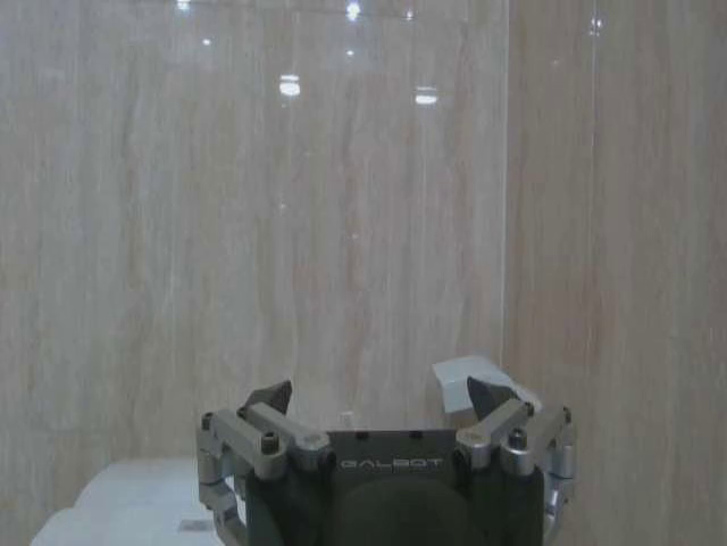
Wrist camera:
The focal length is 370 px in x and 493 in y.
Input: Determine the distance from the point at (705, 133) to the point at (563, 170). (Unit: mm)
Output: roughly 206 mm
Input: closer to camera: the point at (708, 349) or the point at (245, 386)?
Output: The point at (708, 349), I think.
Input: Estimate the distance that separates the point at (708, 349) and the point at (130, 160). (Unit: mm)
Output: roughly 832 mm
Input: what is distance between the point at (245, 386) and the point at (571, 89)
(Unit: mm)
Output: Looks like 643 mm.
Input: When you look at this photo, can you tell me which of the two, the point at (705, 133) or the point at (563, 170), is positioned farther away from the camera that took it?
Output: The point at (563, 170) is further.
Input: At what distance from the camera does the point at (130, 160) appear (mm)?
Output: About 667 mm from the camera.
